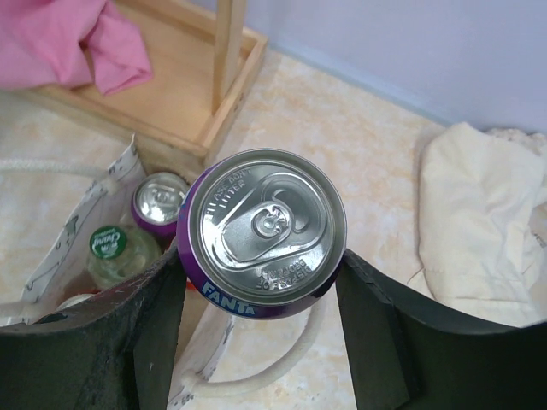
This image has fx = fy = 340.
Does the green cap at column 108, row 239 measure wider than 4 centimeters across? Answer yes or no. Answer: No
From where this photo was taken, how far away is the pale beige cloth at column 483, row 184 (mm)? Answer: Close to 501 millimeters.
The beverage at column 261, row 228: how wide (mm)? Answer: Probably around 62 millimeters.
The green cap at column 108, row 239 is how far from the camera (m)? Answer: It's roughly 0.253 meters from the lens.
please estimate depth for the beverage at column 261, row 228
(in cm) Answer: The beverage at column 261, row 228 sits about 12.2 centimeters away.
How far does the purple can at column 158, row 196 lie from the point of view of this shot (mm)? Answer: Roughly 329 millimeters.
